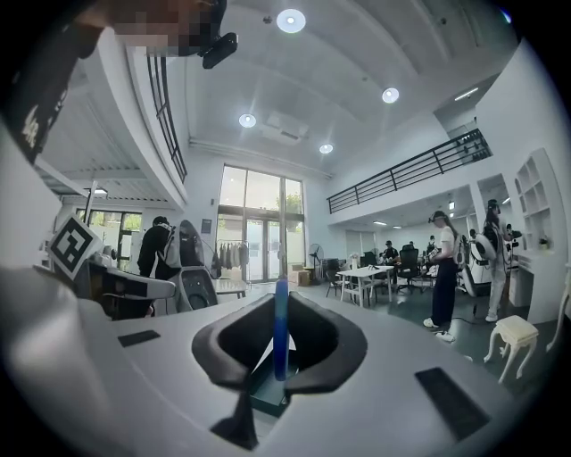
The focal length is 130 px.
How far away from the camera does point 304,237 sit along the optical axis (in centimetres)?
549.0

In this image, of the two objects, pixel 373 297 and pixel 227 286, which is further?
pixel 373 297

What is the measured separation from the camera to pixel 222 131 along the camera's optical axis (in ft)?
12.856

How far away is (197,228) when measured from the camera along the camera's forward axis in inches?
144.41

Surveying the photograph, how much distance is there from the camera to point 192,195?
12.262 feet

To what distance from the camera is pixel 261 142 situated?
4.568m

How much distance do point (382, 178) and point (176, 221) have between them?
21.692ft

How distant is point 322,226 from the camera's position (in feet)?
18.555

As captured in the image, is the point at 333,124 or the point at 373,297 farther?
the point at 333,124

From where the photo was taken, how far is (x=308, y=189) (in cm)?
577.1

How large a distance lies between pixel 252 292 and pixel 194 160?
4756mm

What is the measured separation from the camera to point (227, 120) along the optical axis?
3.500 meters

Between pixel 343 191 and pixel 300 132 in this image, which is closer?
pixel 300 132

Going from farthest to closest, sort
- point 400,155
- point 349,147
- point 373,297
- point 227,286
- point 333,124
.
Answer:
point 349,147 > point 333,124 > point 400,155 > point 373,297 > point 227,286

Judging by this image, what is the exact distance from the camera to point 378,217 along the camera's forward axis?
4345mm

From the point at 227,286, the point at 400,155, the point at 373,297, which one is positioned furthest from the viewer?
the point at 400,155

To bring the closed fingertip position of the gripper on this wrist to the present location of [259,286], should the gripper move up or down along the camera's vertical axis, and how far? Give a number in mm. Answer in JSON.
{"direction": "down", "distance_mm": 1992}

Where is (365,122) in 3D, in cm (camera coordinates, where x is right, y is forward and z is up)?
(294.1, 373.3, 370.6)

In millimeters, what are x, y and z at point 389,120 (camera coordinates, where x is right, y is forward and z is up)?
(3622, 3192, 3610)

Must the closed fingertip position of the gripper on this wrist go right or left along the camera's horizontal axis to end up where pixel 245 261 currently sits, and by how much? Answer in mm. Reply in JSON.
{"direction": "left", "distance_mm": 1196}

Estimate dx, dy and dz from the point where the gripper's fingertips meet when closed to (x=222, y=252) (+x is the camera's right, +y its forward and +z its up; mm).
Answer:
(-1856, 3689, -778)

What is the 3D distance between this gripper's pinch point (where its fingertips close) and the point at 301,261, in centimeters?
542.8

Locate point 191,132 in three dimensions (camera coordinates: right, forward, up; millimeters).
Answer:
(-3011, 3316, 2987)

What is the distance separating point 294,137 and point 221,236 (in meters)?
3.983

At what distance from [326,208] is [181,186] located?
5464mm

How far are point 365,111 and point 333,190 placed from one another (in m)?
3.468

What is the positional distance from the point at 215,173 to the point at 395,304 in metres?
6.082
